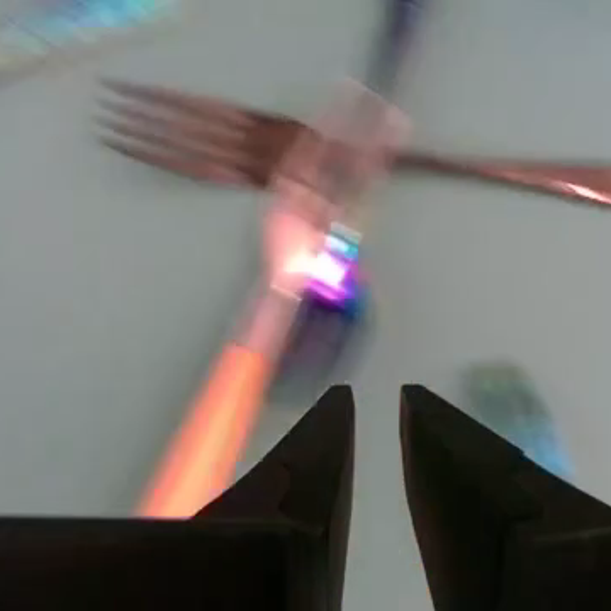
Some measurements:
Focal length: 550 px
Left or right: which direction should I push the orange handle at (194, 472) to widen its gap from the photo's centre line? -> left
Using the usual image convention with the origin at the top-left corner, which has a smaller row index: the dark fork at (218, 141) or the orange handle at (194, 472)? -> the dark fork
